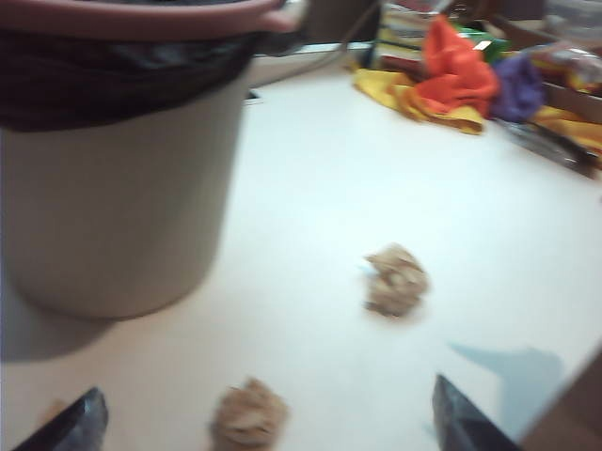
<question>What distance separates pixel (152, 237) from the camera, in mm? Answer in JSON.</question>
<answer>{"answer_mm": 299}</answer>
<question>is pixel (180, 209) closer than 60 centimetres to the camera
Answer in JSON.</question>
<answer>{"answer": true}</answer>
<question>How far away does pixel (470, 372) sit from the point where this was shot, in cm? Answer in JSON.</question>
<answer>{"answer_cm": 39.8}</answer>
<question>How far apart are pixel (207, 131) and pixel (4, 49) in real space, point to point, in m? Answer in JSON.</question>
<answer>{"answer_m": 0.105}</answer>
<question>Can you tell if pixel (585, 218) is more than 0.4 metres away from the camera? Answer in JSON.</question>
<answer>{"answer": true}</answer>
